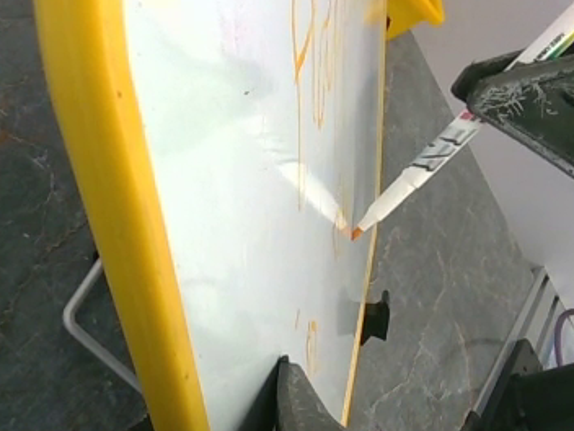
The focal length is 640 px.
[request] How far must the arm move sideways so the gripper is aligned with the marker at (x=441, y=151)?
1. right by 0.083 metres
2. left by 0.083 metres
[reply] 1. right by 0.083 metres
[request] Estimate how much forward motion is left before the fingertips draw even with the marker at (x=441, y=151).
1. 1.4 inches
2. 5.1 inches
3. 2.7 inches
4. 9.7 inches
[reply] 2. 5.1 inches
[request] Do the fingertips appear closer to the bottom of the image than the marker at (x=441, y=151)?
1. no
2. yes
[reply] 2. yes
